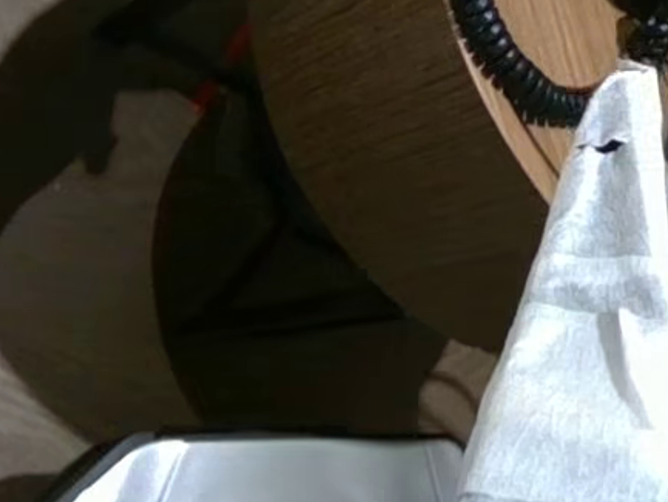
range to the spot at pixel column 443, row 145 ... 43.7 centimeters.
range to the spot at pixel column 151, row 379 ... 103.8 centimeters.
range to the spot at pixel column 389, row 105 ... 45.5 centimeters.
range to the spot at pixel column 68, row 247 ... 100.2 centimeters.
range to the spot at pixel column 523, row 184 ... 40.9 centimeters.
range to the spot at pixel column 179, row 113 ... 106.9 centimeters.
